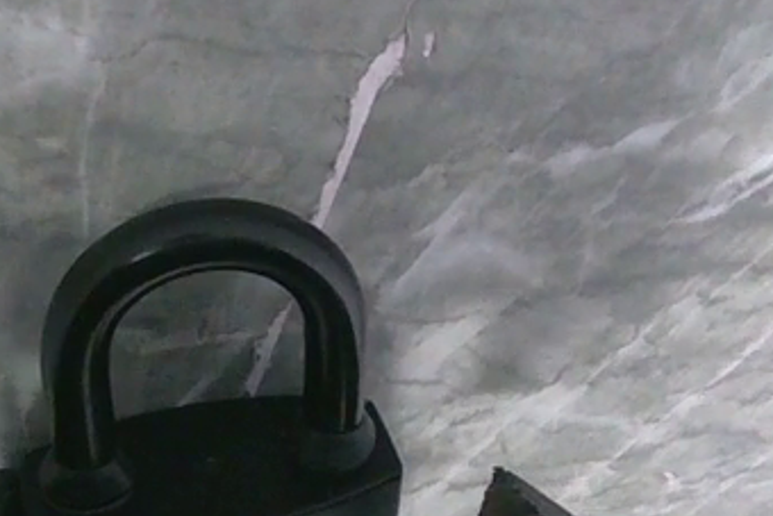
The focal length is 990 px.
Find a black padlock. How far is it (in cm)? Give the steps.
Position in the image: (214, 505)
Endpoints: (27, 487), (392, 445)
Size in the image = sqrt((392 - 27)**2 + (487 - 445)**2) = 367 px
Actual size ~ 5.2 cm
Distance = focal length * actual size / size in the image = 990 * 5.2 / 367 = 14.0 cm
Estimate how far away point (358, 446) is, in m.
0.139
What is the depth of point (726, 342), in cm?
17.0
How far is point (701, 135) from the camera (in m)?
0.136
